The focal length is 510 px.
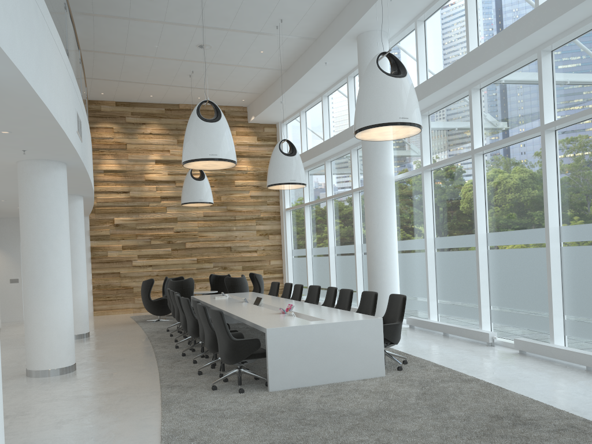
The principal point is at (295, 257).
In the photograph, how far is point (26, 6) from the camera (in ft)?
14.2

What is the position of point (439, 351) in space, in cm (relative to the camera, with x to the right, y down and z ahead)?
(219, 144, 783)

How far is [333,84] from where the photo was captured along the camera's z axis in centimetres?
1381

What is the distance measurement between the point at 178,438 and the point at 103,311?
12509 mm

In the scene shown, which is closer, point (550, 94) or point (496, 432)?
point (496, 432)

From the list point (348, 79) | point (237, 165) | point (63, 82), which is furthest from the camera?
point (237, 165)

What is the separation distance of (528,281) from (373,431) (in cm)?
446

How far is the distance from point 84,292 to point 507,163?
8.78 m

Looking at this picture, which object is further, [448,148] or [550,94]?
[448,148]

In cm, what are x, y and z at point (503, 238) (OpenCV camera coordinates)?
(331, -30, 817)

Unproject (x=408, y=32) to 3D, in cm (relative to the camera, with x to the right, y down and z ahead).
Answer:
(232, -465, 1060)

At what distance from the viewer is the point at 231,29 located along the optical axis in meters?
11.5

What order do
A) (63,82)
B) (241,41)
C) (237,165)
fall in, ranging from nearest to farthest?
(63,82) → (241,41) → (237,165)

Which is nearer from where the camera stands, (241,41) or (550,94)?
(550,94)

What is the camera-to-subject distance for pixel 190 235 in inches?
659

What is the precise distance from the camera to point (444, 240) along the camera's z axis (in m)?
9.77

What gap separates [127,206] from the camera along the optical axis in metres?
16.2

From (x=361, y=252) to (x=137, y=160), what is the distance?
26.3 ft

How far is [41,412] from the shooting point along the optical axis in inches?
217

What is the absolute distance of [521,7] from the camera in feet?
24.8

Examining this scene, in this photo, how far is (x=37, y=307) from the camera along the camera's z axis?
7279 millimetres

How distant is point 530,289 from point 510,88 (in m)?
3.09

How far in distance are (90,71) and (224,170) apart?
16.7ft
